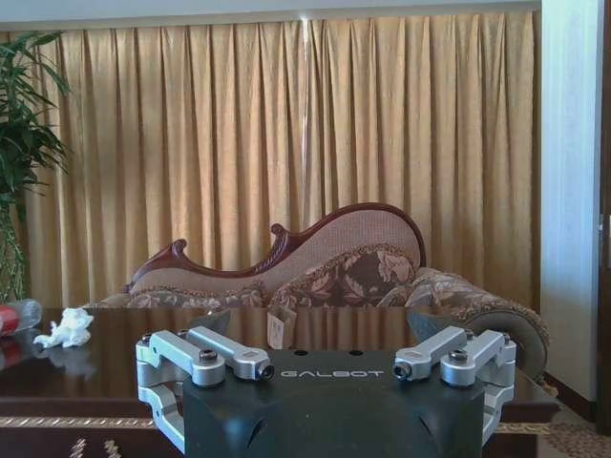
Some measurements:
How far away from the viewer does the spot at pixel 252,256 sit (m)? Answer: Roughly 2.662 m.
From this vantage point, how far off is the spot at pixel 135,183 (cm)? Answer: The camera is 266.7 cm from the spot at pixel 135,183.
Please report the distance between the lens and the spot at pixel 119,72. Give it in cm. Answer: 261.9 cm or so.
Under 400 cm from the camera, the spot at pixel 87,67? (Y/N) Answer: Y.
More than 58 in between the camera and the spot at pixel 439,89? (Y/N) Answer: Y.
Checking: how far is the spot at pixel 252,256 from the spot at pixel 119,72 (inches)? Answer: approx 63.0 in
